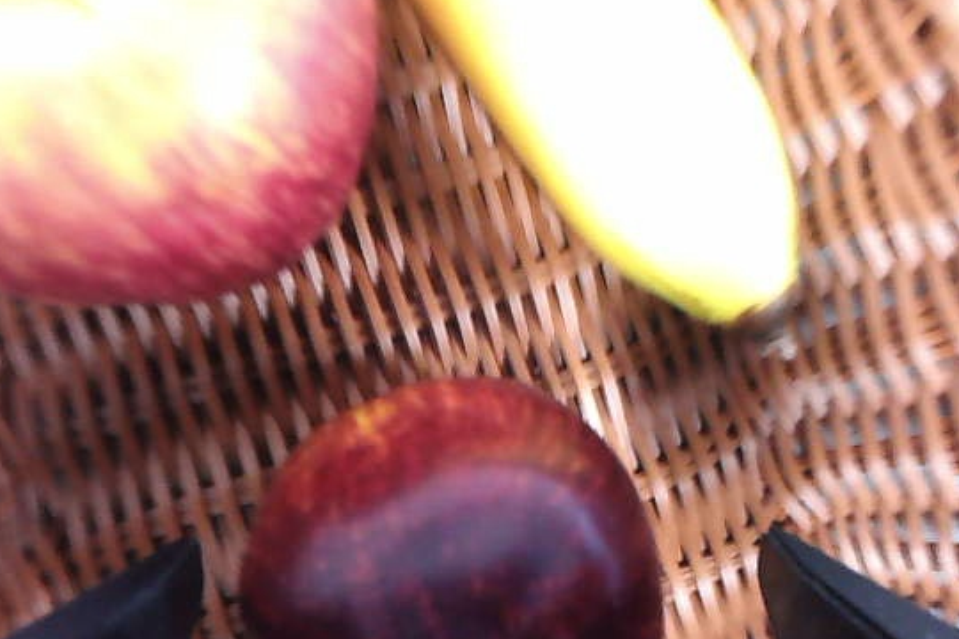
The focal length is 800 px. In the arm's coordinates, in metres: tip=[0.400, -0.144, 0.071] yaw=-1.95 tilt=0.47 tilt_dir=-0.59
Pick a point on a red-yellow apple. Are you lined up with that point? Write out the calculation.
Red-yellow apple: pixel (125, 103)
Going straight down, the gripper lands at: (490, 555)
Gap right in the picture ≈ -0.043 m
Gap up in the picture ≈ 0.053 m
Picture right, in the arm's axes = (cos(yaw), sin(yaw)) = (cos(-1.95), sin(-1.95)) = (-0.370, -0.929)
Picture up, in the arm's axes = (-sin(yaw), cos(yaw)) = (0.929, -0.370)
Move = gap right × picture right + gap up × picture up = -0.043 × (-0.370, -0.929) + 0.053 × (0.929, -0.370) = (0.065, 0.020) m
Goal = tip + move = (0.400, -0.144) + (0.065, 0.020) = (0.465, -0.124) m
Distance to move = √(0.065² + 0.020²) = 0.068 m
Lined up (within 0.02 m)? 0.068 ≥ 0.02, so no
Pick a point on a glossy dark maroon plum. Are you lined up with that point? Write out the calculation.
Glossy dark maroon plum: pixel (455, 583)
Going straight down, the gripper lands at: (490, 555)
Gap right in the picture ≈ -0.008 m
Gap up in the picture ≈ 0.001 m
Picture right, in the arm's axes = (cos(yaw), sin(yaw)) = (cos(-1.95), sin(-1.95)) = (-0.370, -0.929)
Picture up, in the arm's axes = (-sin(yaw), cos(yaw)) = (0.929, -0.370)
Move = gap right × picture right + gap up × picture up = -0.008 × (-0.370, -0.929) + 0.001 × (0.929, -0.370) = (0.004, 0.007) m
Goal = tip + move = (0.400, -0.144) + (0.004, 0.007) = (0.404, -0.137) m
Distance to move = √(0.004² + 0.007²) = 0.008 m
Lined up (within 0.02 m)? 0.008 < 0.02, so yes
